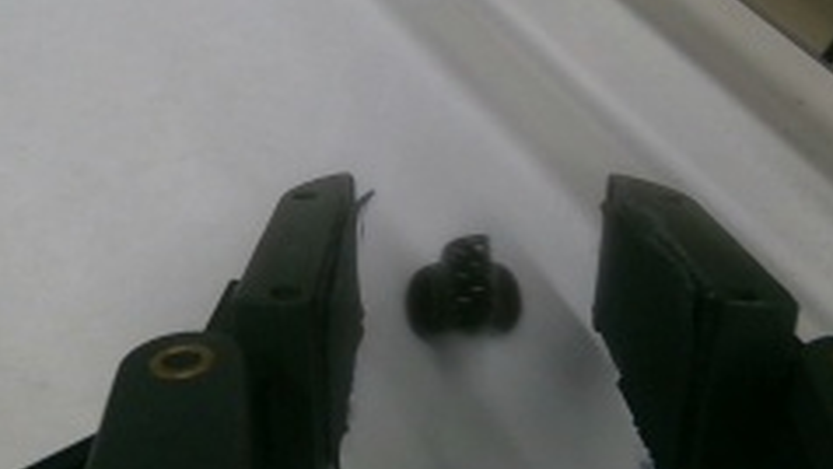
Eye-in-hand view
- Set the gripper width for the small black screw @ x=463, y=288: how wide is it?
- 1.7 cm
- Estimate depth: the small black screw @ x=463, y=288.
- 11.4 cm
